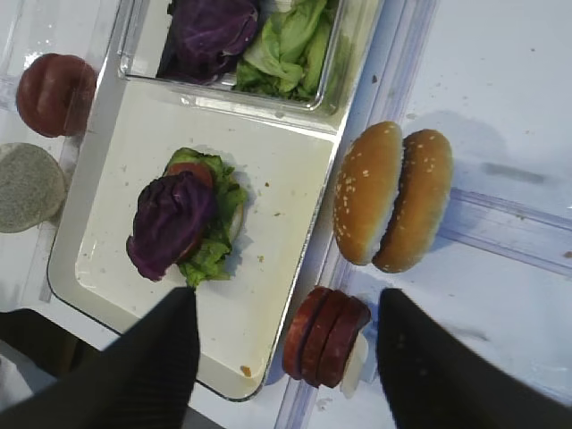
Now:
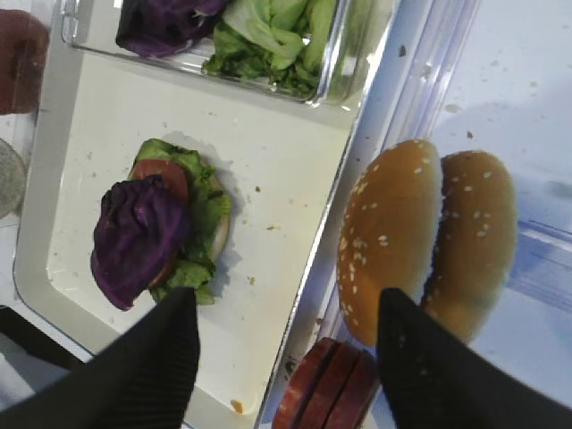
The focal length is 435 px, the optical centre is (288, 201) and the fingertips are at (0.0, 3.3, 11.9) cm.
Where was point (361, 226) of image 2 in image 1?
[351, 169]
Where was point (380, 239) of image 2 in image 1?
[363, 173]
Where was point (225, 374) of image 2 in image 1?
[236, 342]
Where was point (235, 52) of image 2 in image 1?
[252, 80]
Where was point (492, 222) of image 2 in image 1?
[436, 163]
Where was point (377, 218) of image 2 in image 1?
[361, 161]
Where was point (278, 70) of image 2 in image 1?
[284, 92]
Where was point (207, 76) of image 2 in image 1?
[229, 99]
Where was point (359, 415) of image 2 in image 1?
[352, 335]
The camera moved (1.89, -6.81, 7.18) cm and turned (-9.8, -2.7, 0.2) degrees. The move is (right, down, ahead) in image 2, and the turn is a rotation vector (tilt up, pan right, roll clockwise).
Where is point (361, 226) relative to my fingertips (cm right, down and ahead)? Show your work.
In image 1: (351, 169)
Lens distortion: small
Corrected for the turn = (351, 169) rotated by (9.8, 2.7, -0.2) degrees = (374, 92)
Parallax in y = 92 - 226 = -134 px
Pixels from centre = 92 - 201 = -109 px
Depth = (focal length * move down - pixels from centre * move ahead) / parallax = (435 * (-6.81) - (-109) * 7.18) / (-134) = (-2962.35 - (-782.62)) / (-134) = -2179.73 / (-134) = 16.3 cm
Right of the camera = (x - centre x) * depth / focal length = (361 - 288) * 16.3 / 435 = 2.7 cm
Down from the camera = (y - centre y) * depth / focal length = (226 - 201) * 16.3 / 435 = 0.9 cm
From the fingertips = (right, down, depth) - fingertips = (2.7, 0.9, 16.3) - (0.0, 3.3, 11.9) = (2.7, -2.4, 4.4) cm
If I closed now, would that point be between the fingertips? no
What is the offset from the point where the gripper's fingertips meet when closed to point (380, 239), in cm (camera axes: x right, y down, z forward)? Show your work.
In image 1: (363, 173)
Lens distortion: small
Corrected for the turn = (363, 173) rotated by (9.8, 2.7, -0.2) degrees = (386, 96)
Parallax in y = 96 - 239 = -143 px
Pixels from centre = 96 - 201 = -105 px
Depth = (focal length * move down - pixels from centre * move ahead) / parallax = (435 * (-6.81) - (-105) * 7.18) / (-143) = (-2962.35 - (-753.9)) / (-143) = -2208.45 / (-143) = 15.4 cm
Right of the camera = (x - centre x) * depth / focal length = (380 - 288) * 15.4 / 435 = 3.3 cm
Down from the camera = (y - centre y) * depth / focal length = (239 - 201) * 15.4 / 435 = 1.3 cm
From the fingertips = (right, down, depth) - fingertips = (3.3, 1.3, 15.4) - (0.0, 3.3, 11.9) = (3.3, -2.0, 3.5) cm
If I closed now, would that point be between the fingertips? no
